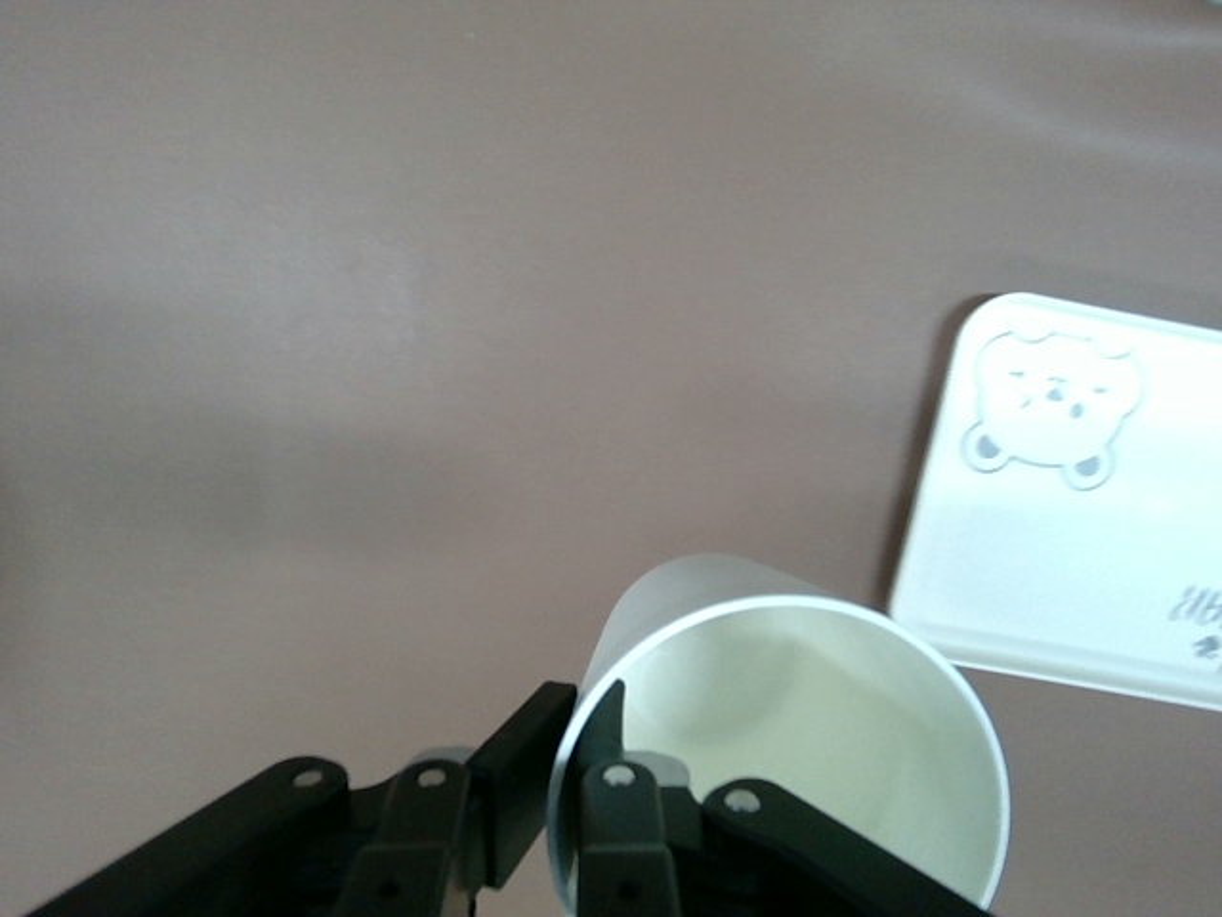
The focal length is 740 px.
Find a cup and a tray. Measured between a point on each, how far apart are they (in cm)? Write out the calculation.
Cup: pixel (802, 725), depth ≈ 19.3 cm
Tray: pixel (1089, 518), depth ≈ 44.3 cm
Offset in the image plane ≈ 23.9 cm
Depth offset = 44.3 - 19.3 = 25.0 cm
Distance = sqrt(offset in the image plane^2 + depth offset^2) = sqrt(23.9^2 + 25.0^2) = 34.6 cm
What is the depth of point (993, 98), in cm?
40.7
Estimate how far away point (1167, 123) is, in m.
0.410
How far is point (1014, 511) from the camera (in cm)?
44.1
